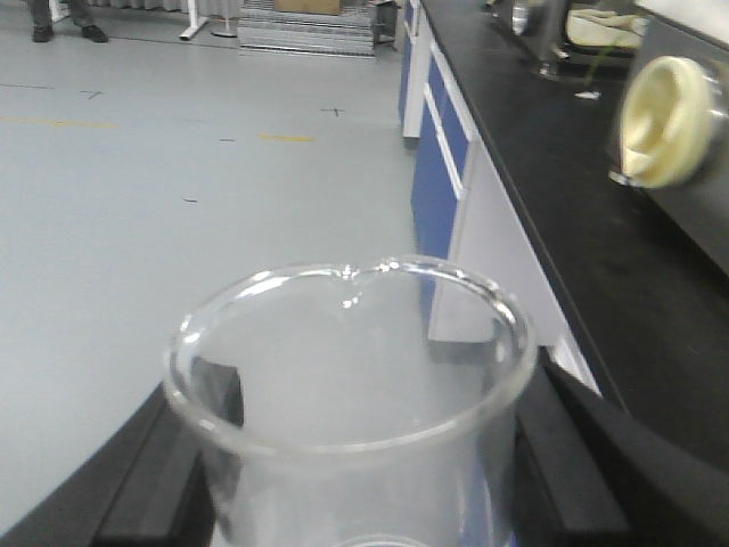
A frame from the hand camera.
> i need the depth for the spot at (720, 139)
Give it in inches. Leave out the unit.
22.6
> how far away is the grey floor located at (138, 228) from the camera in this shot
Give it in inches. Leave out the unit. If it isn't there, say "absent".
80.7
> Is the spot at (236, 152) nearer to the point the photo was taken from than the spot at (30, 223)? Reply YES or NO.
NO
